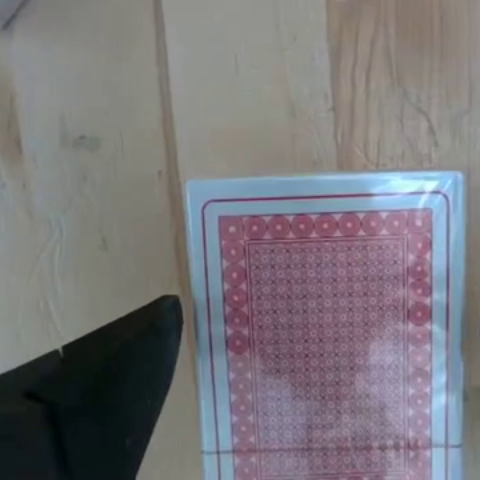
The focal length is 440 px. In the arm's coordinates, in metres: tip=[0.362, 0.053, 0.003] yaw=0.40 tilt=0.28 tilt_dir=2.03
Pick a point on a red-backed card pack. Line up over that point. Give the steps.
Red-backed card pack: pixel (328, 320)
Going straight down, the gripper lands at: (333, 305)
Error right in the picture: about -0.002 m
Error up in the picture: about -0.004 m
Picture right, in the arm's axes = (cos(yaw), sin(yaw)) = (cos(0.40), sin(0.40)) = (0.921, 0.389)
Picture up, in the arm's axes = (-sin(yaw), cos(yaw)) = (-0.389, 0.921)
Move = error right * picture right + error up * picture up = -0.002 * (0.921, 0.389) + (-0.004) * (-0.389, 0.921) = (0.000, -0.004) m
Goal = tip + move = (0.362, 0.053) + (0.000, -0.004) = (0.362, 0.049) m
Length of the move = sqrt(0.000^2 + (-0.004)^2) = 0.004 m
Already lined up (within 0.02 m)? 0.004 < 0.02, so yes
